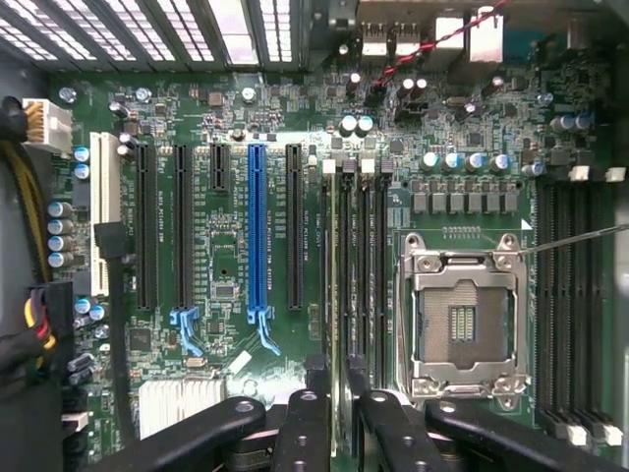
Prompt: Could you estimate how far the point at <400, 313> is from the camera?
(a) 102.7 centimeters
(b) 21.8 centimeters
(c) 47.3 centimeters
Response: (b) 21.8 centimeters

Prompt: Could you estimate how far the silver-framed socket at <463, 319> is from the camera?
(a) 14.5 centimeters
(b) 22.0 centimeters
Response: (b) 22.0 centimeters

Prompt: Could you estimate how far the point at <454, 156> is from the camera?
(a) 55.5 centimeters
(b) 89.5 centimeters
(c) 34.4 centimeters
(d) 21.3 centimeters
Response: (d) 21.3 centimeters

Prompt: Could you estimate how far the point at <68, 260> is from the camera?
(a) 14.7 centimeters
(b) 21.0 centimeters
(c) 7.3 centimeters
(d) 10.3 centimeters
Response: (b) 21.0 centimeters

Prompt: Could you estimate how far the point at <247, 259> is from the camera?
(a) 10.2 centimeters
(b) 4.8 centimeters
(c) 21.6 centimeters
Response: (c) 21.6 centimeters

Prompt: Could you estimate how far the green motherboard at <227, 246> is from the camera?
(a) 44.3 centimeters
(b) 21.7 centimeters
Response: (b) 21.7 centimeters

